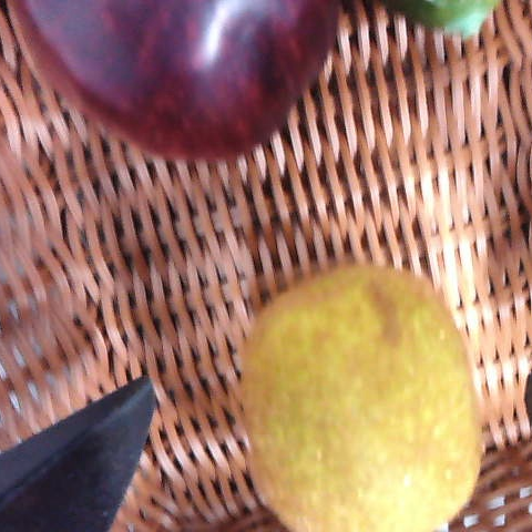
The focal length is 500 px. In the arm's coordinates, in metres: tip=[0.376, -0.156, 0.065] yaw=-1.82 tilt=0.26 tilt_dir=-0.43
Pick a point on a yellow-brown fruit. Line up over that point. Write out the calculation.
Yellow-brown fruit: at (360, 399)
Where the gripper would land: (346, 387)
Error right in the image ≈ 0.002 m
Error up in the image ≈ 0.004 m
Image right, in the arm's axes = (cos(yaw), sin(yaw)) = (cos(-1.82), sin(-1.82)) = (-0.247, -0.969)
Image up, in the arm's axes = (-sin(yaw), cos(yaw)) = (0.969, -0.247)
Move = error right · image right + error up · image up = 0.002 · (-0.247, -0.969) + 0.004 · (0.969, -0.247) = (0.003, -0.003) m
Goal = tip + move = (0.376, -0.156) + (0.003, -0.003) = (0.379, -0.159) m
Distance to move = √(0.003² + (-0.003)²) = 0.004 m
Lined up before the move (within 0.02 m)? 0.004 < 0.02, so yes
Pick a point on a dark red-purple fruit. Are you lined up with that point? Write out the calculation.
Dark red-purple fruit: at (178, 67)
Where the gripper would land: (346, 387)
Error right in the image ≈ -0.029 m
Error up in the image ≈ 0.067 m
Image right, in the arm's axes = (cos(yaw), sin(yaw)) = (cos(-1.82), sin(-1.82)) = (-0.247, -0.969)
Image up, in the arm's axes = (-sin(yaw), cos(yaw)) = (0.969, -0.247)
Move = error right · image right + error up · image up = -0.029 · (-0.247, -0.969) + 0.067 · (0.969, -0.247) = (0.072, 0.012) m
Goal = tip + move = (0.376, -0.156) + (0.072, 0.012) = (0.448, -0.144) m
Distance to move = √(0.072² + 0.012²) = 0.073 m
Lined up (within 0.02 m)? 0.073 ≥ 0.02, so no
